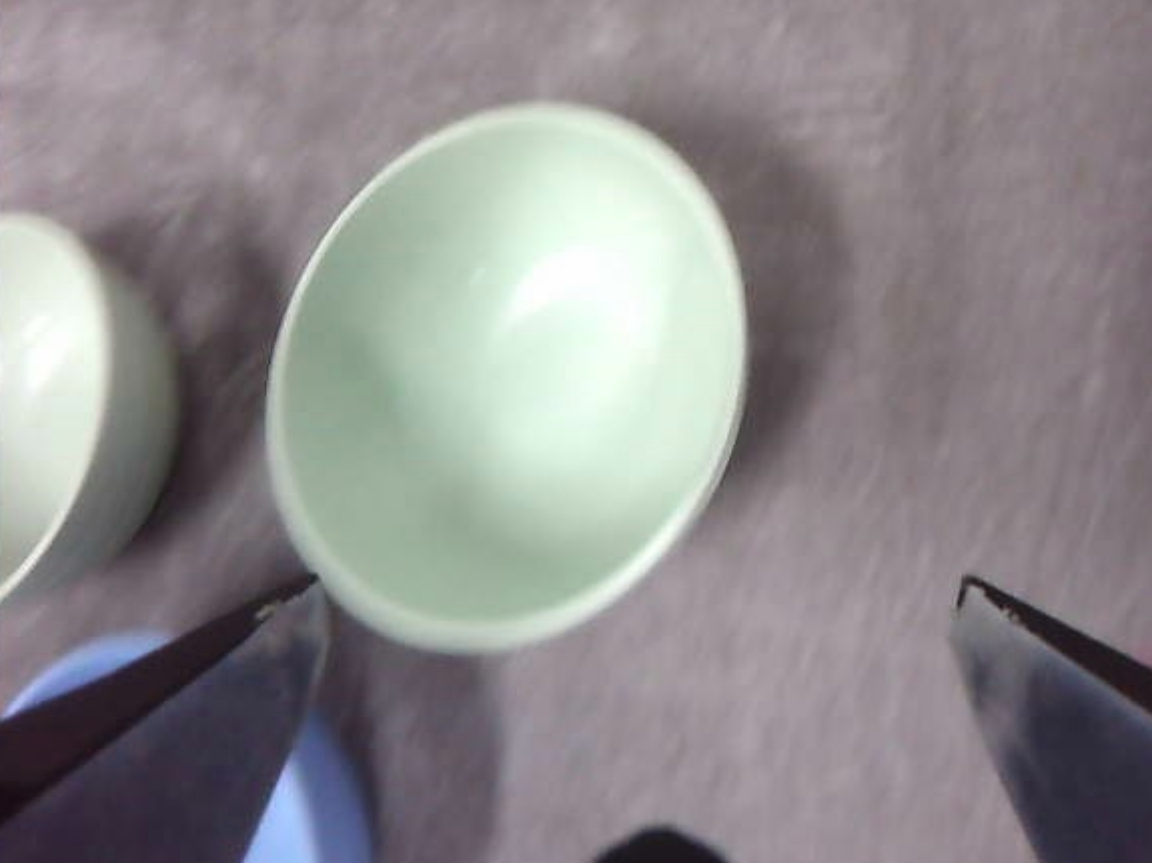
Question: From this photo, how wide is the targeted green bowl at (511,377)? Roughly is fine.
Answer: 14 centimetres

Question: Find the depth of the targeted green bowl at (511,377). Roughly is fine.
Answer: 29 centimetres

